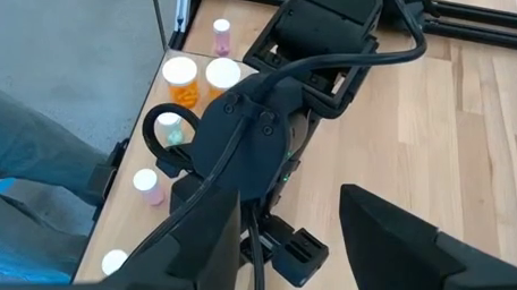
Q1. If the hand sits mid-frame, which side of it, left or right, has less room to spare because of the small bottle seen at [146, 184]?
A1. Left.

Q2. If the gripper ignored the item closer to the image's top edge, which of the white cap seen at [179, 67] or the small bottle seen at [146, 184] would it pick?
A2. The small bottle.

